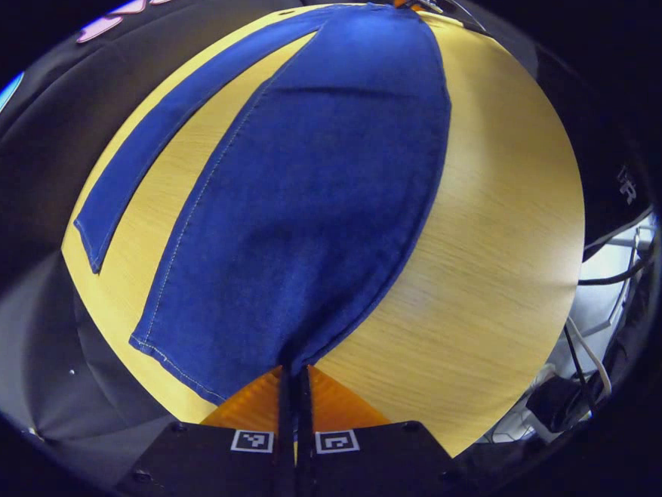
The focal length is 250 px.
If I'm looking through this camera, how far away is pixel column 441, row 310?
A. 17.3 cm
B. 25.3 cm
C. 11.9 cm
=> C. 11.9 cm
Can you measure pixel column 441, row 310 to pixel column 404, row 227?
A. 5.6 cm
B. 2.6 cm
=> A. 5.6 cm
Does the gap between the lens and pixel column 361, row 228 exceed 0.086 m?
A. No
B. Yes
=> B. Yes
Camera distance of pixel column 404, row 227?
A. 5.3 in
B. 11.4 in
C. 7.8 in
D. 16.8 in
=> A. 5.3 in
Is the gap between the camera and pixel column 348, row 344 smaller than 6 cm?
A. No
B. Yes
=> A. No
